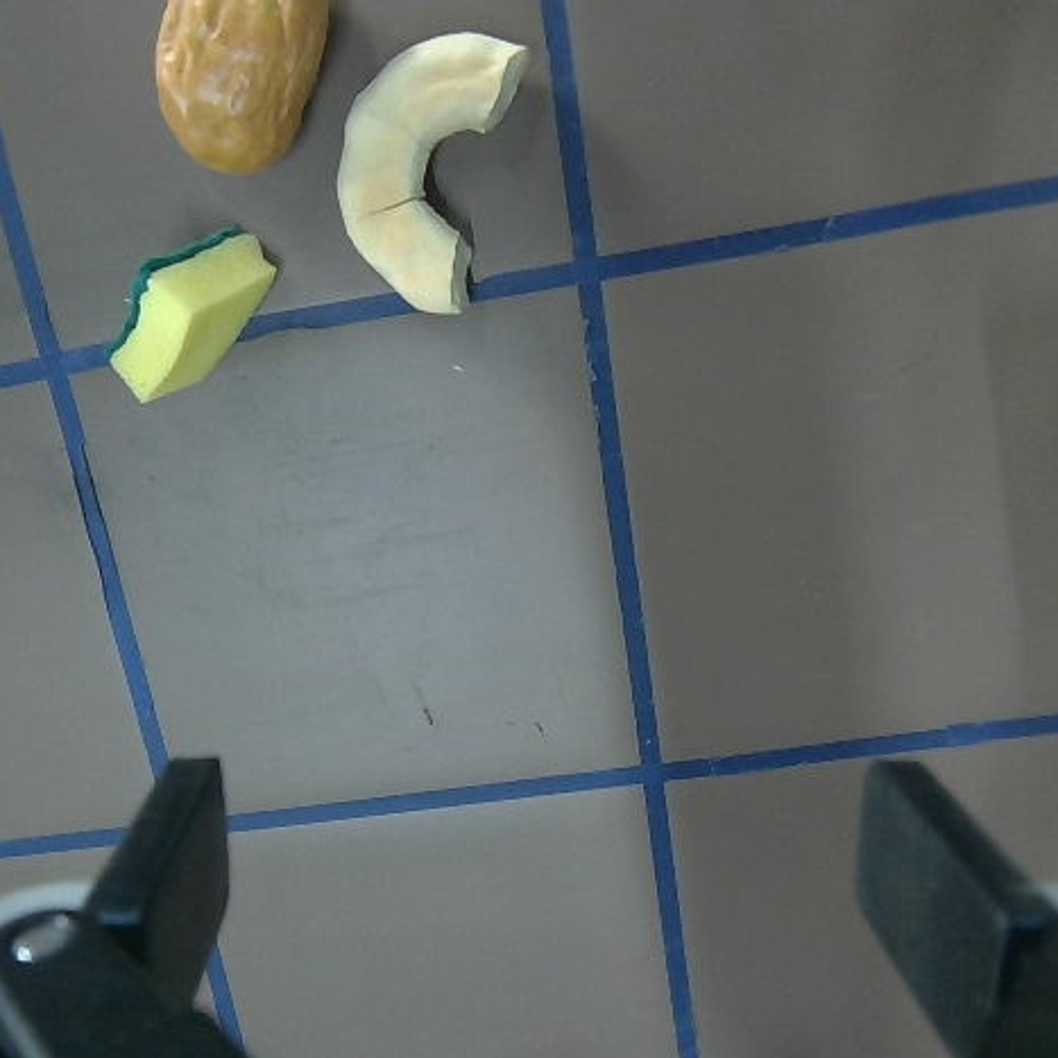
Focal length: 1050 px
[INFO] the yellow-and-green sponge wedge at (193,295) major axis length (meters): 0.080
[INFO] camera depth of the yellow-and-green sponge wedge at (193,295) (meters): 0.406
